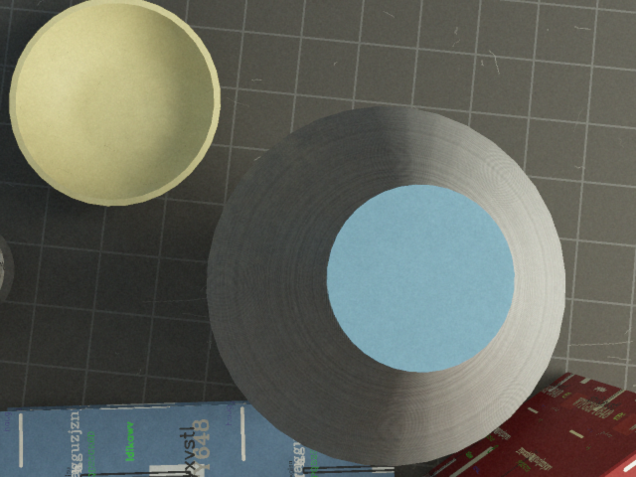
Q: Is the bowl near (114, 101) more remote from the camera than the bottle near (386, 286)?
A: yes
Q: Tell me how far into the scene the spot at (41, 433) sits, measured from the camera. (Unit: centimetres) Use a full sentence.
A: From the look of it, the spot at (41, 433) is 43.8 cm from the camera.
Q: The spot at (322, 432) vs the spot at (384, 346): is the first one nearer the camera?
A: no
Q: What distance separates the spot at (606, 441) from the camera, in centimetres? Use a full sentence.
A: The range from the camera to the spot at (606, 441) is 32.7 cm.
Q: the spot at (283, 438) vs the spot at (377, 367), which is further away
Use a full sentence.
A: As for the spot at (283, 438) and the spot at (377, 367), the farther away is the spot at (283, 438).
